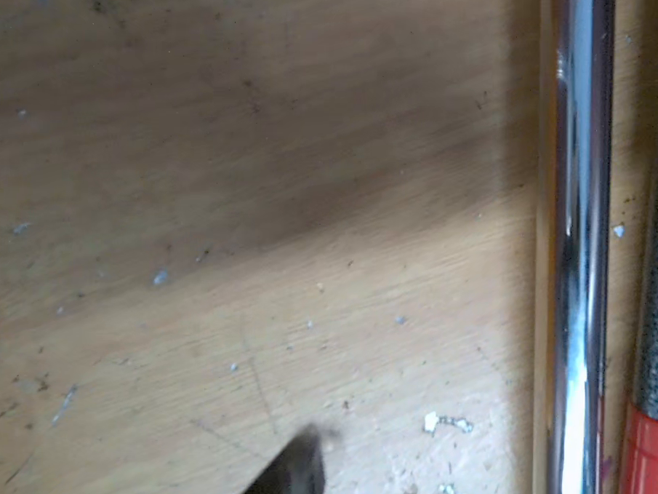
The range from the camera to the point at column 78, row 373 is 165 millimeters.
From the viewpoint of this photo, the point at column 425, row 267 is 150 millimeters away.
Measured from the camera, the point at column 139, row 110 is 149 millimeters away.
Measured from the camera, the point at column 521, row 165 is 141 millimeters away.
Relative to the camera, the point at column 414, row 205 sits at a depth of 146 millimeters.
